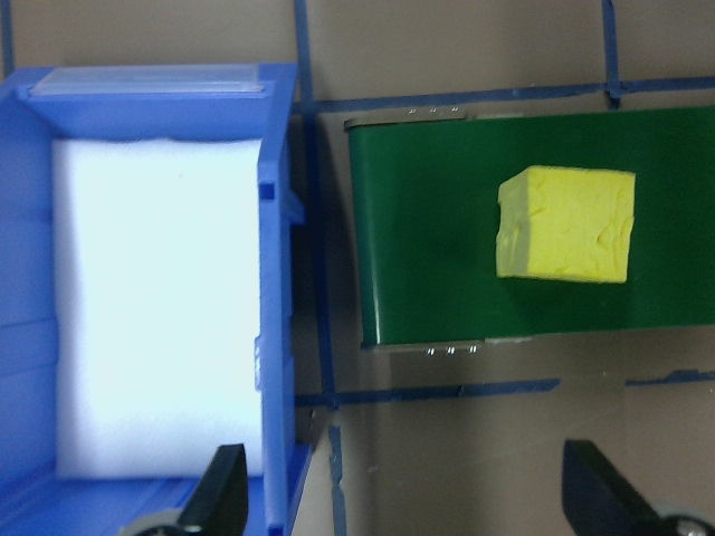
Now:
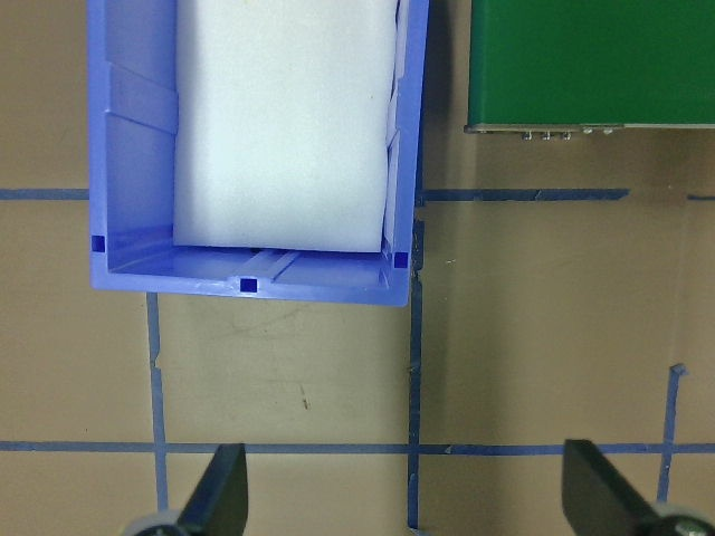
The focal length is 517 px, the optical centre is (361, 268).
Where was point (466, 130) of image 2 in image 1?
[362, 348]
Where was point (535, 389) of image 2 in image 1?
out of view
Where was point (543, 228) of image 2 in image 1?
[471, 426]
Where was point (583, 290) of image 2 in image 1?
[524, 493]
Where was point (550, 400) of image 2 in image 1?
out of view
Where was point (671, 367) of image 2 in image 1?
out of view
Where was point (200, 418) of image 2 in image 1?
out of view
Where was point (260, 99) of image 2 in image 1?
[145, 320]
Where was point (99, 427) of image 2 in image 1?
out of view
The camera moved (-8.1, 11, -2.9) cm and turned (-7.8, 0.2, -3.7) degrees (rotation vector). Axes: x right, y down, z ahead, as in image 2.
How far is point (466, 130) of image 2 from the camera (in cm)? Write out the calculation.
In image 1: (362, 348)
Lens distortion: small
Without the rotation = (362, 348) rotated by (7.8, -0.2, 3.7) degrees = (357, 277)
Disparity in y = 277 - 130 = 147 px
Pixels from centre = 277 - 268 = 9 px
Depth = (focal length * move down - pixels from centre * move ahead) / disparity = (517 * 11 - 9 * (-2.9)) / 147 = (5687 - (-26.1)) / 147 = 5713.1 / 147 = 38.9 cm
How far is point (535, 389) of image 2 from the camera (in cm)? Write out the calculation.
In image 1: out of view, so can't triangulate
Estimated depth: about 48.1 cm
